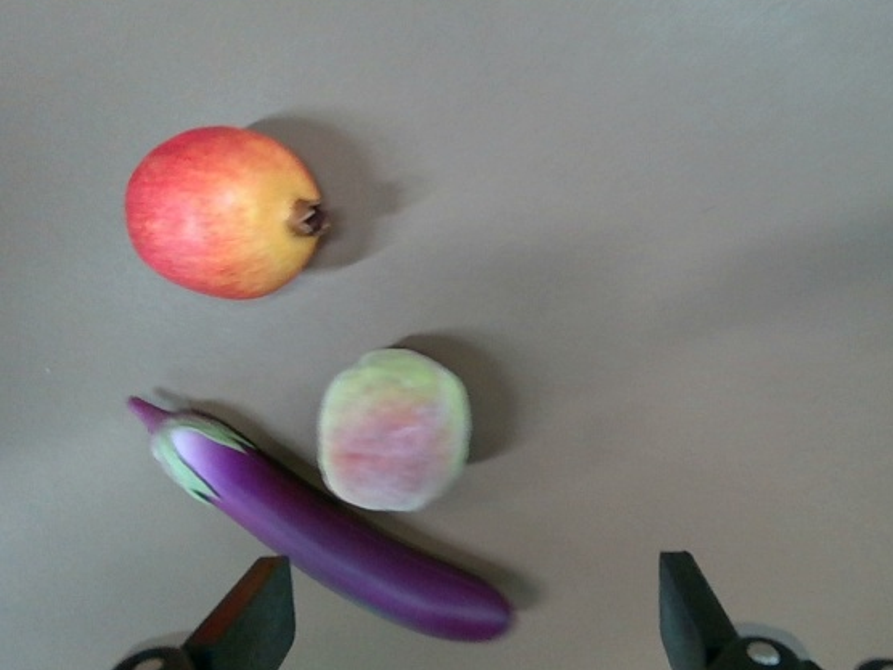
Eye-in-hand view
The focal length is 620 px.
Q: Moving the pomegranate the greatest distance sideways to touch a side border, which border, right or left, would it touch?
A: Right
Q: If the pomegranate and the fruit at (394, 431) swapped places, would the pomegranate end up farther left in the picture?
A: No
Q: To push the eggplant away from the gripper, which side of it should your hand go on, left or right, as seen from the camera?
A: Right
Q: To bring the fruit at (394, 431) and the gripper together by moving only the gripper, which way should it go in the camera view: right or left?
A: Left
